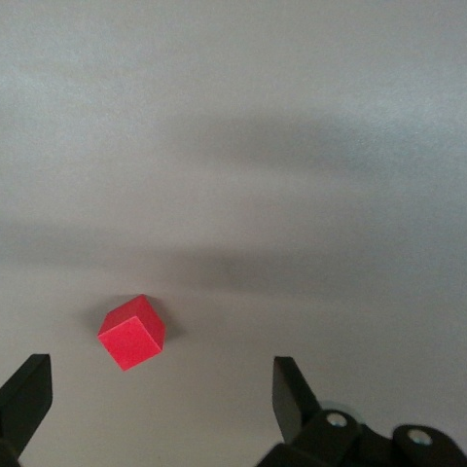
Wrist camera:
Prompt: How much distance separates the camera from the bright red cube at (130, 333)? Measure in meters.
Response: It's 0.261 m away.

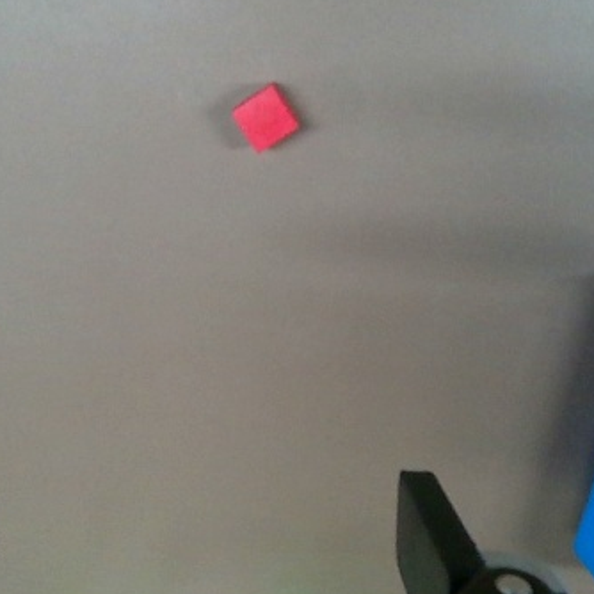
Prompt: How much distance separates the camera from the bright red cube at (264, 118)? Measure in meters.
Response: It's 0.477 m away.

